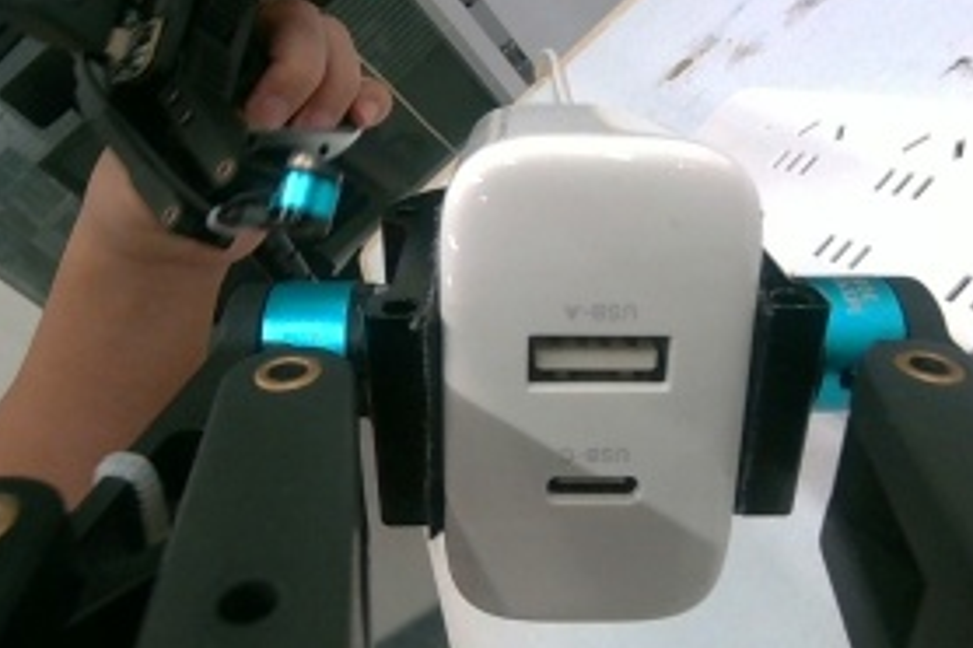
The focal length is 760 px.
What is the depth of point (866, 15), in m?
0.327
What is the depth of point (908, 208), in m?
0.197
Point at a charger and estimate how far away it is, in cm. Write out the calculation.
Pixel: (596, 380)
Edges: (442, 360), (747, 360)
Apparent size = 747 - 442 = 305 px
Physical size ≈ 3.1 cm
Depth = focal length * physical size / apparent size = 760 * 3.1 / 305 = 7.7 cm
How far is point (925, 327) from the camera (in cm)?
8.2
